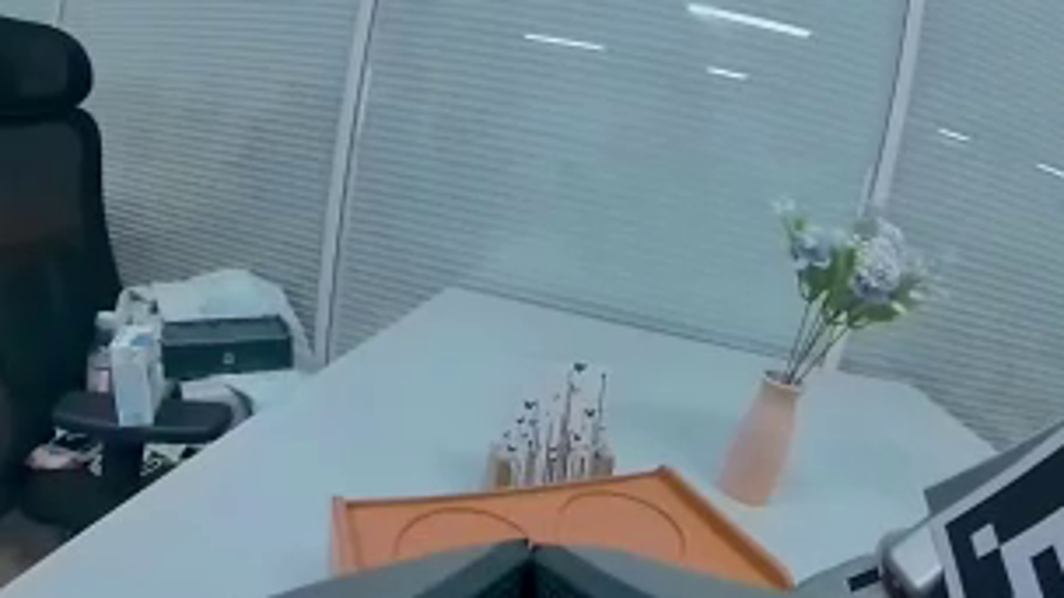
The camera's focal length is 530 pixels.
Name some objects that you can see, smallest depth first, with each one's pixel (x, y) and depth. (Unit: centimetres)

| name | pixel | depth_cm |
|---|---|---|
| pink flower vase | [757, 459] | 49.6 |
| tissue box | [131, 347] | 54.3 |

